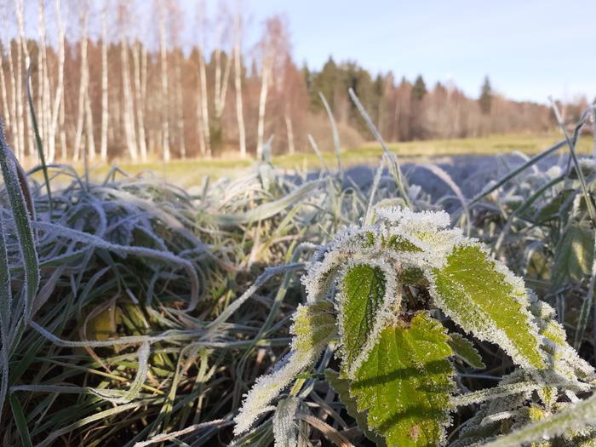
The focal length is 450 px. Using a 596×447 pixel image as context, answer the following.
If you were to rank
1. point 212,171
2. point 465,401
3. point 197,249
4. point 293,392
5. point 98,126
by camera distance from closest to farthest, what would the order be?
point 465,401
point 293,392
point 197,249
point 212,171
point 98,126

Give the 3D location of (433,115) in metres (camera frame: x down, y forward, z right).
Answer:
(-6.94, 28.62, 8.71)

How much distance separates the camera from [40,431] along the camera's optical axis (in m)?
0.45

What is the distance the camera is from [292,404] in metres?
0.34

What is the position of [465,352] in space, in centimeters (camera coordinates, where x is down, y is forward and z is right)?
(8, 29, 11)

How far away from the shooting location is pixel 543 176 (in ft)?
3.25

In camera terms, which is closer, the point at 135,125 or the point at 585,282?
the point at 585,282

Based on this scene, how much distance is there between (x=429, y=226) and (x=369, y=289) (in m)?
0.06

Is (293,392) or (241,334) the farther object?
(241,334)

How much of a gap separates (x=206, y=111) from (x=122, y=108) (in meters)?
3.54

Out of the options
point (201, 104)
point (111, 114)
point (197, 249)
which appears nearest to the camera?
point (197, 249)

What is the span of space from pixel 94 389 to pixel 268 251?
1.43 feet

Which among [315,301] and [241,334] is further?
[241,334]

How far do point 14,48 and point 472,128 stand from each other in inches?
1232

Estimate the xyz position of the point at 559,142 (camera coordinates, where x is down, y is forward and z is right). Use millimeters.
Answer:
(-103, 568, 334)

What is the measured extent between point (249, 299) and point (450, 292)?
1.53 feet

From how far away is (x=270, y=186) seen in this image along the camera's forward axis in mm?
1064

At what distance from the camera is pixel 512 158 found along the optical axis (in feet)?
10.2

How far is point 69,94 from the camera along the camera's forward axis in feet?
10.9

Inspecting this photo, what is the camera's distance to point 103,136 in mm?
8906

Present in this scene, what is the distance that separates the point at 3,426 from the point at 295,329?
1.24 feet

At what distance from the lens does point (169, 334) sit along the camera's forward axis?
0.55 metres

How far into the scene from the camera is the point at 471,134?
29141 mm
